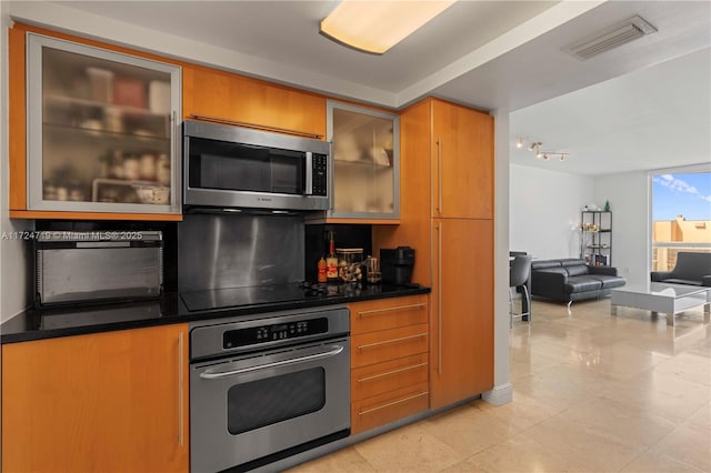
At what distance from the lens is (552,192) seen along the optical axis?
781 cm

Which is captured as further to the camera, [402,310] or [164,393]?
[402,310]

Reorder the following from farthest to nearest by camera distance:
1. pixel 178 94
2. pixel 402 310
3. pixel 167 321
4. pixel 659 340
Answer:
pixel 659 340
pixel 402 310
pixel 178 94
pixel 167 321

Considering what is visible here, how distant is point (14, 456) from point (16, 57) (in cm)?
165

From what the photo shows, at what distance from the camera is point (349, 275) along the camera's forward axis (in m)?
2.71

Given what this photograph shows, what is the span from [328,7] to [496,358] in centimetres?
251

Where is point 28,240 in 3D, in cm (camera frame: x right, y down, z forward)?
(-161, 2, 182)

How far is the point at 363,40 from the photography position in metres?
1.85

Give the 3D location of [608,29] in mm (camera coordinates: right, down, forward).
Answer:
(1119, -917, 1637)

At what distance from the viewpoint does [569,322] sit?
5207 millimetres

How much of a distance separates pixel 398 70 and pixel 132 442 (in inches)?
94.0

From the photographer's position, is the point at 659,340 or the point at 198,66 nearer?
the point at 198,66

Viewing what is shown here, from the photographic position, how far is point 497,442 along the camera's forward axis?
223 centimetres

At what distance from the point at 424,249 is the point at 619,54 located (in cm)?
146

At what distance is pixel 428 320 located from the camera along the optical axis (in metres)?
2.46

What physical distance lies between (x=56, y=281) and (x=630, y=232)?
9.82 metres

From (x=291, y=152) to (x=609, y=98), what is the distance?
328cm

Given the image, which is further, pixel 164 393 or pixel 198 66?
pixel 198 66

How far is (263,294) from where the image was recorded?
7.11ft

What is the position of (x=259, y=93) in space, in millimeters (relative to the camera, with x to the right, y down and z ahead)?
(-572, -849, 2199)

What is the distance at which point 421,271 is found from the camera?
251 cm

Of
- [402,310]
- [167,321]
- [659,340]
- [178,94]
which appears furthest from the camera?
[659,340]

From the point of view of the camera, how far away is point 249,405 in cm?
186
